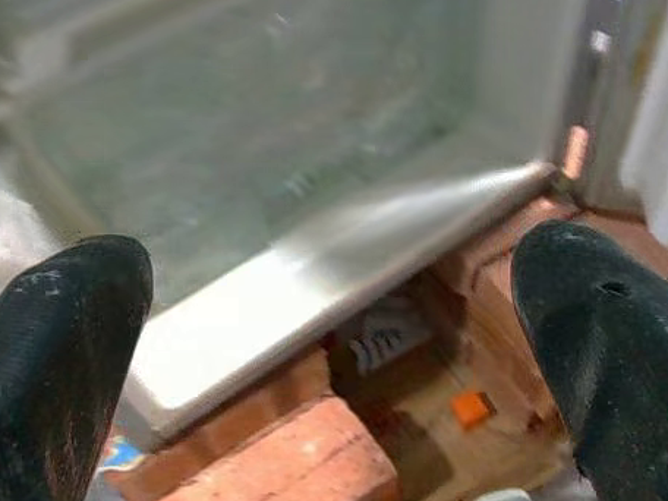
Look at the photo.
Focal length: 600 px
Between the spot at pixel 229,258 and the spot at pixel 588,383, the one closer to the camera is the spot at pixel 588,383.
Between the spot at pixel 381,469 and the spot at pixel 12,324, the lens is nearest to the spot at pixel 12,324.
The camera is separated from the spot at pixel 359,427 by 541 mm.
